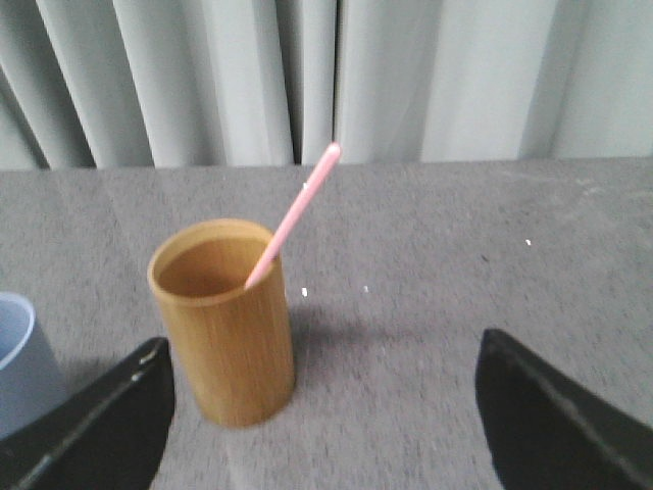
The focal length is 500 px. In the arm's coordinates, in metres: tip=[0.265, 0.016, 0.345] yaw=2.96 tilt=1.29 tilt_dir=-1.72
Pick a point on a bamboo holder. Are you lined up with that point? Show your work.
Bamboo holder: pixel (230, 331)
Spot straight below the gripper: below the image
Error right in the image ≈ -0.075 m
Error up in the image ≈ 0.131 m
Image right, in the arm's axes = (cos(yaw), sin(yaw)) = (cos(2.96), sin(2.96)) = (-0.984, 0.181)
Image up, in the arm's axes = (-sin(yaw), cos(yaw)) = (-0.181, -0.984)
Move = error right × image right + error up × image up = -0.075 × (-0.984, 0.181) + 0.131 × (-0.181, -0.984) = (0.050, -0.142) m
New position = tip + move = (0.265, 0.016) + (0.050, -0.142) = (0.315, -0.126) m
Length of the move = √(0.050² + (-0.142)²) = 0.151 m
Lined up (within 0.02 m)? 0.151 ≥ 0.02, so no
